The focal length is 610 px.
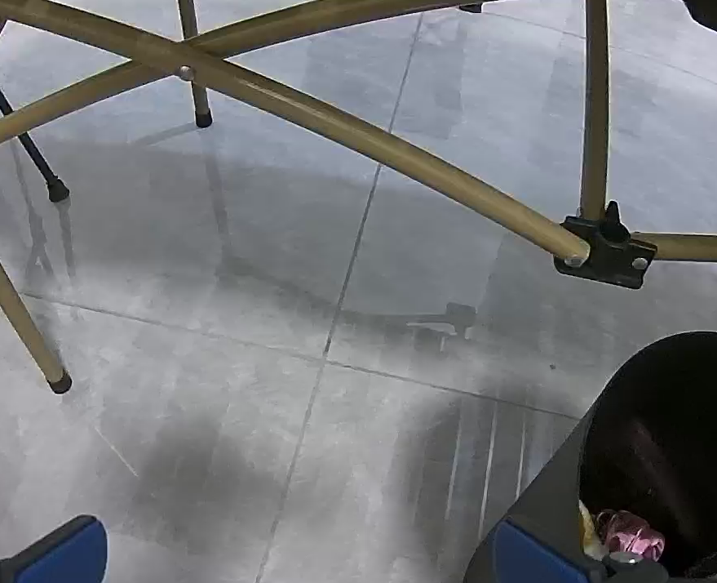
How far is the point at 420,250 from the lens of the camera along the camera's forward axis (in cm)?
68.8

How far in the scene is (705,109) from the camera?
957 millimetres

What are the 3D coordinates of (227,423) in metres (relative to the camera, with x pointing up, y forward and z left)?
(-0.122, 0.548, 0.122)

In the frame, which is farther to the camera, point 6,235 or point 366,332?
point 6,235

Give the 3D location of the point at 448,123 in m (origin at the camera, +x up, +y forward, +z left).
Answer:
(0.238, 0.833, -0.128)

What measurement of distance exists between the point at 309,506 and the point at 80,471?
218 millimetres

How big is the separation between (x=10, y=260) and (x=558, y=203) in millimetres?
687

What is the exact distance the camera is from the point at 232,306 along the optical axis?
2.057ft

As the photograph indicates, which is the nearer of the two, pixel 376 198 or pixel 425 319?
pixel 425 319

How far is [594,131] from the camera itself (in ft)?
1.016

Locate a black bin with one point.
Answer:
(542, 481)

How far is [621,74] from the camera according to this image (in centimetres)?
98.0

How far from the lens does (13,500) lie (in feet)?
1.580

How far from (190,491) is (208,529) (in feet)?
0.131

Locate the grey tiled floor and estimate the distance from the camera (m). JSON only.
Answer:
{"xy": [273, 350], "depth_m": 0.598}

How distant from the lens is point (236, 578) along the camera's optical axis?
0.462m

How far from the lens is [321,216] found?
0.710 meters

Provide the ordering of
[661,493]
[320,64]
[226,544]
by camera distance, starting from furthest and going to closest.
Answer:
[320,64]
[226,544]
[661,493]

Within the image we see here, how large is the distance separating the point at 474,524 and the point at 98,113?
752mm
